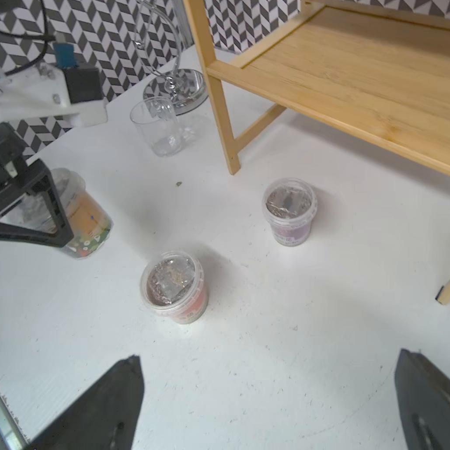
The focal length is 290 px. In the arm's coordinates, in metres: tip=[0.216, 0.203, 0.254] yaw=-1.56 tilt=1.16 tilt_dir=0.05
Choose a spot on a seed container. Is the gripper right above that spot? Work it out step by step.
Seed container: at (85, 221)
Going straight down, the gripper lands at: (269, 427)
Gap right in the picture: about -0.182 m
Gap up in the picture: about 0.157 m
Picture right, in the arm's axes = (cos(yaw), sin(yaw)) = (cos(-1.56), sin(-1.56)) = (0.011, -1.000)
Picture up, in the arm's axes = (-sin(yaw), cos(yaw)) = (1.000, 0.011)
Move = gap right * picture right + gap up * picture up = -0.182 * (0.011, -1.000) + 0.157 * (1.000, 0.011) = (0.155, 0.184) m
Target = tip + move = (0.216, 0.203) + (0.155, 0.184) = (0.371, 0.387) m
Length of the move = sqrt(0.155^2 + 0.184^2) = 0.241 m
Lined up (within 0.02 m)? 0.241 >= 0.02, so no
